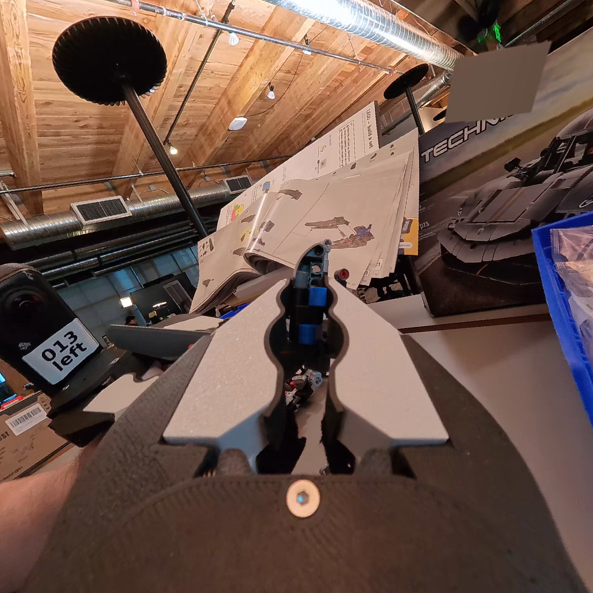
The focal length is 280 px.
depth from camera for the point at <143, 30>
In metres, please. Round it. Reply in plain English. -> From the viewpoint of this photo, the point at <143, 30> is 1.09 metres away.
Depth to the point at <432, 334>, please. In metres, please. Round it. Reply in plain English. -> The point at <432, 334> lies at roughly 0.40 metres from the camera.
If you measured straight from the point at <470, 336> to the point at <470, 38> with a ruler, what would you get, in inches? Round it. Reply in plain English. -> The point at <470, 38> lies at a distance from the point at <470, 336> of about 245 inches.
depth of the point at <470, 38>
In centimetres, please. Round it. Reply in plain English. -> The camera is separated from the point at <470, 38> by 438 centimetres.
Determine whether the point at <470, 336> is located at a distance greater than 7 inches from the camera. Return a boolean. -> True
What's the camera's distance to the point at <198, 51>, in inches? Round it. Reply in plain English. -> Measured from the camera, the point at <198, 51> is 130 inches away.
